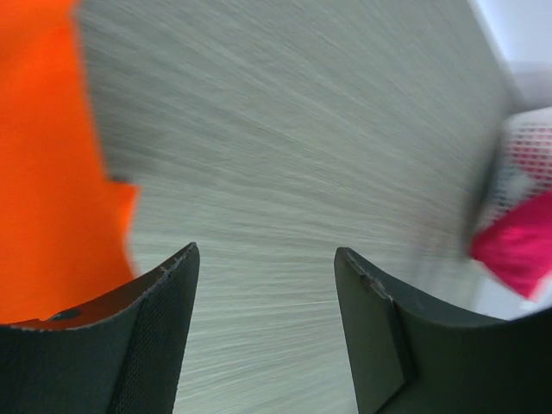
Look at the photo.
Which is nearer to us in this shot, pixel [236, 134] or pixel [524, 53]? Tell me briefly.
The nearer to the camera, of pixel [236, 134] and pixel [524, 53], is pixel [236, 134].
Estimate the camera's range to pixel [253, 97]. Give it in metres. Tell me briefly.
Pixel [253, 97] has a depth from the camera of 0.220 meters.
Which is further off, pixel [410, 72] or pixel [159, 221]? Tell me briefly.
For pixel [410, 72] versus pixel [159, 221], the deeper object is pixel [410, 72].
